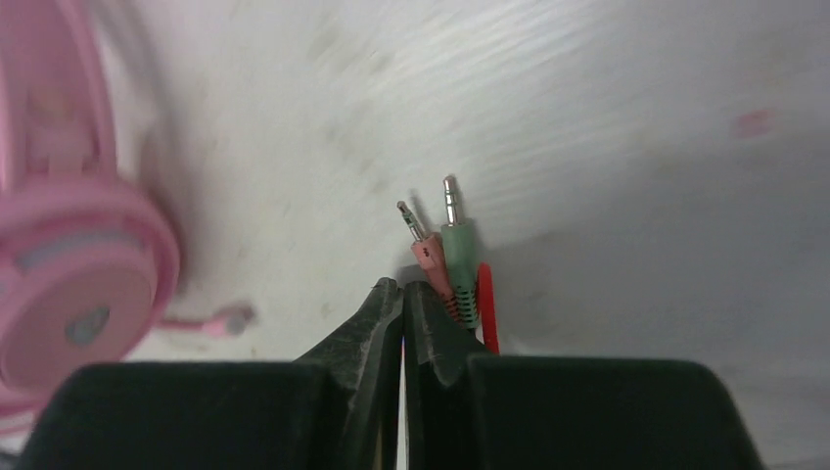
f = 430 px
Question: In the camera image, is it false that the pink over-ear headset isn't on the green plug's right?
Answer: No.

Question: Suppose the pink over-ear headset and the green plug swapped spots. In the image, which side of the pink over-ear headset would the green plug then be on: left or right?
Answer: Left.

